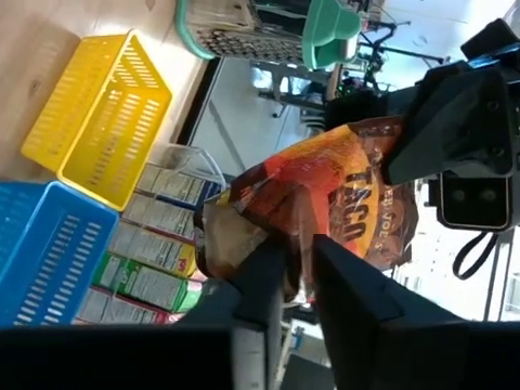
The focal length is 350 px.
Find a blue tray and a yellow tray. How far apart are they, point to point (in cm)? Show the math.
Blue tray: pixel (14, 282), depth ≈ 33.3 cm
Yellow tray: pixel (93, 133), depth ≈ 38.6 cm
Gap across the image ≈ 15.9 cm
Depth gap = 38.6 − 33.3 = 5.3 cm
Straight-line distance = √(gap across the image² + depth gap²) = √(15.9² + 5.3²) = 16.8 cm
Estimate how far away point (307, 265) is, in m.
0.103
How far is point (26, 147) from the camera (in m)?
0.301
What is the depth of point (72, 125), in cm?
29.4
